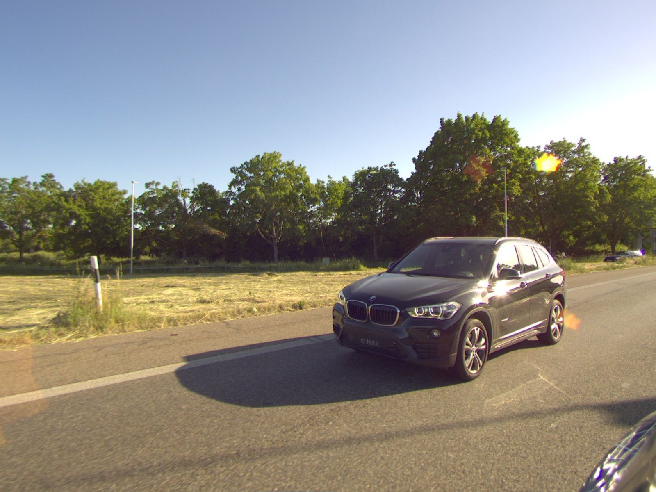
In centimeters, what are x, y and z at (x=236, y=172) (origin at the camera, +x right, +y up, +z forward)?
(-1047, 798, 4553)

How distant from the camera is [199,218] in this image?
1747 inches

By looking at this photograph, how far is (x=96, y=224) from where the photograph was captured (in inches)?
1884

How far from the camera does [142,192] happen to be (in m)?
44.4

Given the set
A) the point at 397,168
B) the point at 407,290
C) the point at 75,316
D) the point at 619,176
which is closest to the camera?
the point at 407,290

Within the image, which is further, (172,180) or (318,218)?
(318,218)

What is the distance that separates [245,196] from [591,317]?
44.6m

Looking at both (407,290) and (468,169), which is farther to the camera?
(468,169)

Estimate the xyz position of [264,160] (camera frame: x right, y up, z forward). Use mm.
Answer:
(-7307, 9288, 45760)

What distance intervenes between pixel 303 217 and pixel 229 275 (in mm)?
26839

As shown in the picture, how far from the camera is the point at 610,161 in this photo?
5839 centimetres

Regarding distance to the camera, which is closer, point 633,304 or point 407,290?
point 407,290

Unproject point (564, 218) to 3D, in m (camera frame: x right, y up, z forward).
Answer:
(28.27, 3.20, 51.00)

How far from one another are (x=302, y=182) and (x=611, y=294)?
40.0m

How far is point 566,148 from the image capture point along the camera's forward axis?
5404 centimetres

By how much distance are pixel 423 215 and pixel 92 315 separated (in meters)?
44.7

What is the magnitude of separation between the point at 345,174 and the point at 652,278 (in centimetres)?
4359

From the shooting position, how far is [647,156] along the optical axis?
177 feet

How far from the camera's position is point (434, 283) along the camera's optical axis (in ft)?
16.7

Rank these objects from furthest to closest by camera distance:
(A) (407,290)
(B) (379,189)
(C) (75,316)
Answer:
(B) (379,189) → (C) (75,316) → (A) (407,290)

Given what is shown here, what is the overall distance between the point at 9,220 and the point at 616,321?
63.5m

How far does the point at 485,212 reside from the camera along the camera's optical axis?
46.9m

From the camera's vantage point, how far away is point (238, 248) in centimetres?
6006
